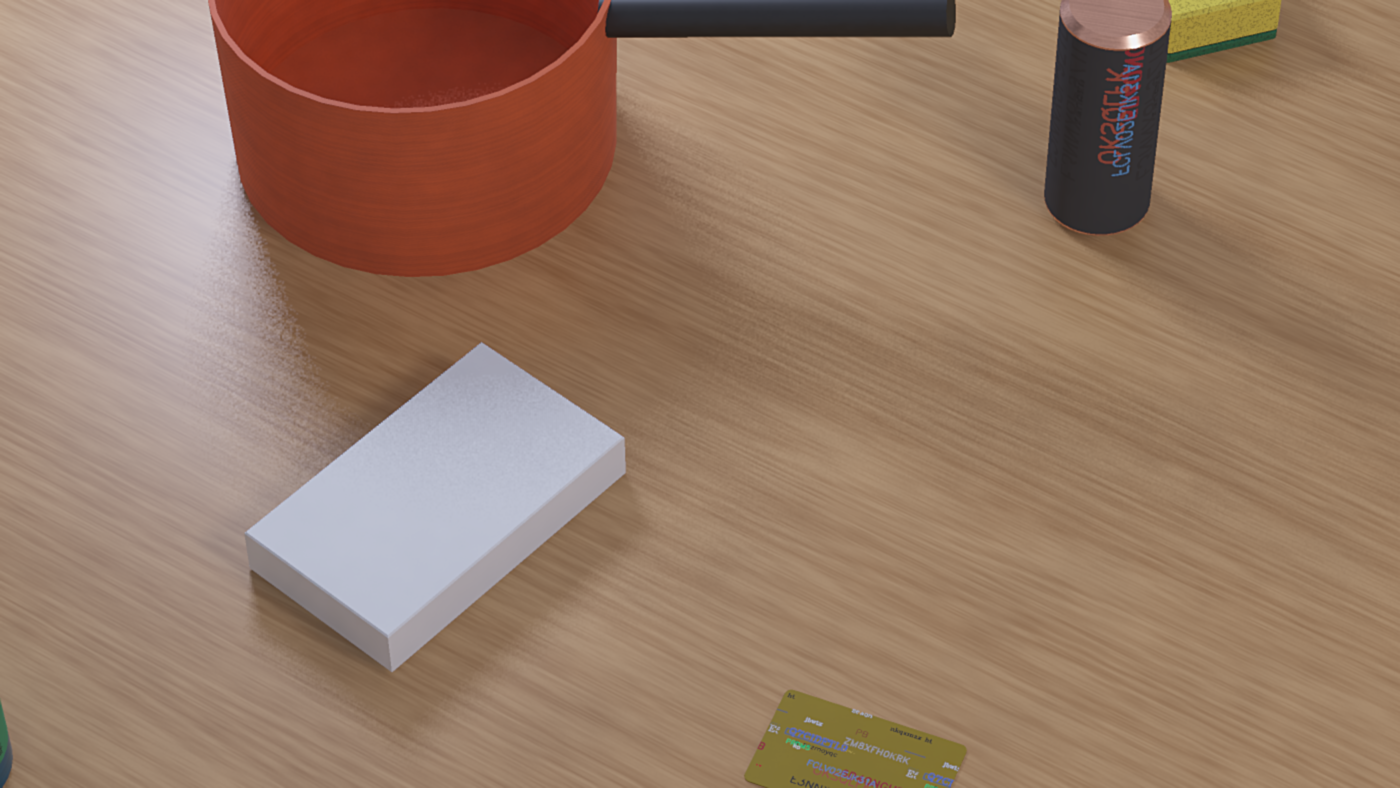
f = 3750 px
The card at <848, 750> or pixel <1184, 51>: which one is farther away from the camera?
pixel <1184, 51>
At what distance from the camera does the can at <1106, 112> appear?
5.9 feet
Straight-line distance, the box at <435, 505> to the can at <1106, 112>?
1.2 feet
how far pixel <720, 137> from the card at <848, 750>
1.3 feet
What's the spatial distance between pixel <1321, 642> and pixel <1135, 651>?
0.3 feet
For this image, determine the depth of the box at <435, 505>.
5.6 feet
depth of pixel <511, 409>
5.8 feet
